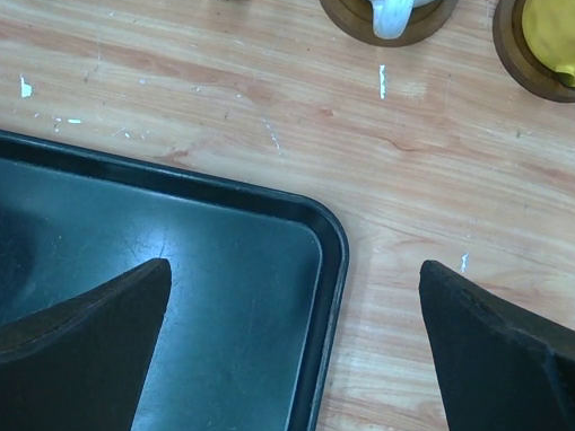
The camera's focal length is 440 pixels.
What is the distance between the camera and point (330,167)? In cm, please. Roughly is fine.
31

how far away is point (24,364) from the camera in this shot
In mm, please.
78

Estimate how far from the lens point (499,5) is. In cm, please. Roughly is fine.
32

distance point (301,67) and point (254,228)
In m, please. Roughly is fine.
0.12

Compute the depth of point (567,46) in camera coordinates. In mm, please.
275

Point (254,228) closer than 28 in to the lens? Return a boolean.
true

